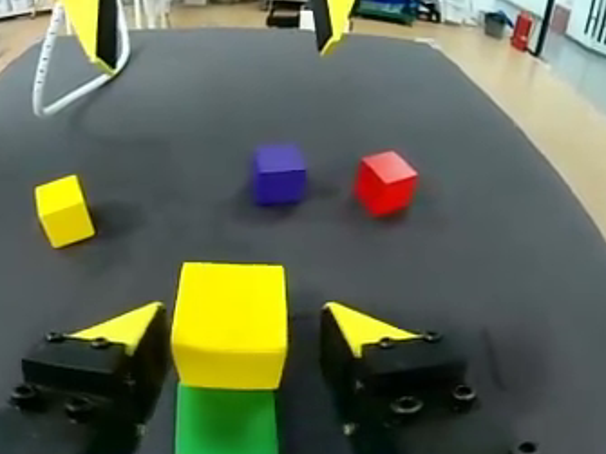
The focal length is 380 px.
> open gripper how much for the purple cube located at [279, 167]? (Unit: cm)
Around 3.4cm across.
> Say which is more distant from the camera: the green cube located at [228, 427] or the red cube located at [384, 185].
My answer is the red cube.
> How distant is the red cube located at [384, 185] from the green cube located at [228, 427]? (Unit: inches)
Straight line: 7.2in.
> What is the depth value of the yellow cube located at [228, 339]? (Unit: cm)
The depth is 9.3cm.
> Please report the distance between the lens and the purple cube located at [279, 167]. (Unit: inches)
9.8in from the camera.
